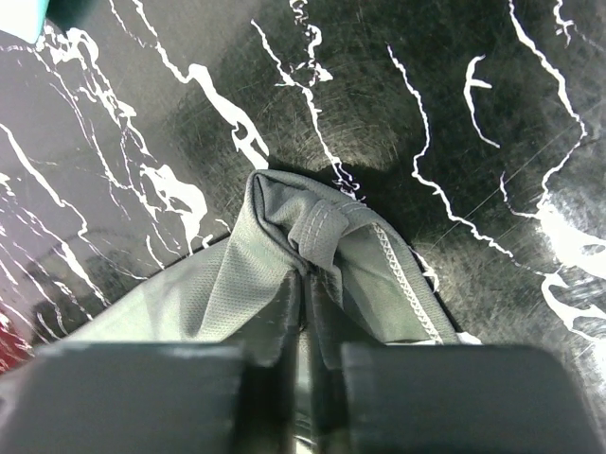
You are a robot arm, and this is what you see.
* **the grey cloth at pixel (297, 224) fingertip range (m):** 0.026
